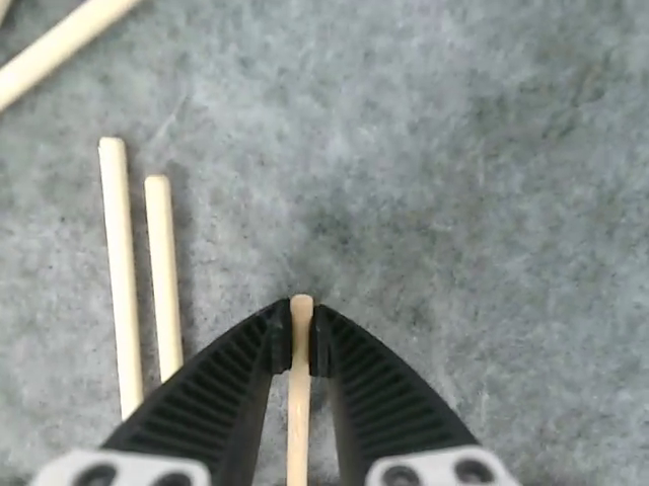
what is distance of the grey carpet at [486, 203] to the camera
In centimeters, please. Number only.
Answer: 12.2
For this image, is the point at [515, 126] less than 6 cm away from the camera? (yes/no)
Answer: no
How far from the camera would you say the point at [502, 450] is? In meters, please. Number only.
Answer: 0.140
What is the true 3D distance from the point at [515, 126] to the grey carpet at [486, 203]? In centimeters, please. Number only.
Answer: 2.1
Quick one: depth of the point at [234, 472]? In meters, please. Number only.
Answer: 0.083
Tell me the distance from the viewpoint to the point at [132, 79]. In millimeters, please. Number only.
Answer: 110
